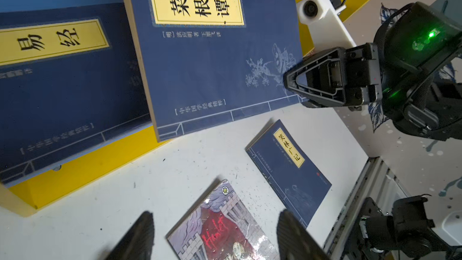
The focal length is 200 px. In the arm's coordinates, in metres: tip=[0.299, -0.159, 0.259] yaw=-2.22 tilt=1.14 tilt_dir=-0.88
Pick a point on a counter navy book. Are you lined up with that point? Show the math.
Counter navy book: at (215, 29)
Where the gripper would land if lowered vertically: (130, 246)
Offset right in the picture ≈ 0.008 m
Offset up in the picture ≈ 0.149 m
Picture right, in the arm's axes = (cos(yaw), sin(yaw)) = (cos(-2.22), sin(-2.22)) = (-0.605, -0.797)
Picture up, in the arm's axes = (-sin(yaw), cos(yaw)) = (0.797, -0.605)
Move = offset right · picture right + offset up · picture up = 0.008 · (-0.605, -0.797) + 0.149 · (0.797, -0.605) = (0.114, -0.097) m
New position = tip + move = (0.299, -0.159) + (0.114, -0.097) = (0.413, -0.256) m
Length of the move = √(0.114² + (-0.097)²) = 0.150 m
Lined up (within 0.02 m)? 0.150 ≥ 0.02, so no
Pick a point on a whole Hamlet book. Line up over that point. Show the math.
Whole Hamlet book: at (227, 253)
Where the gripper would land if lowered vertically: (130, 246)
Offset right in the picture ≈ 0.146 m
Offset up in the picture ≈ -0.007 m
Picture right, in the arm's axes = (cos(yaw), sin(yaw)) = (cos(-2.22), sin(-2.22)) = (-0.605, -0.797)
Picture up, in the arm's axes = (-sin(yaw), cos(yaw)) = (0.797, -0.605)
Move = offset right · picture right + offset up · picture up = 0.146 · (-0.605, -0.797) + (-0.007) · (0.797, -0.605) = (-0.094, -0.112) m
New position = tip + move = (0.299, -0.159) + (-0.094, -0.112) = (0.205, -0.271) m
Length of the move = √((-0.094)² + (-0.112)²) = 0.146 m
Lined up to begin with (within 0.02 m)? 0.146 ≥ 0.02, so no
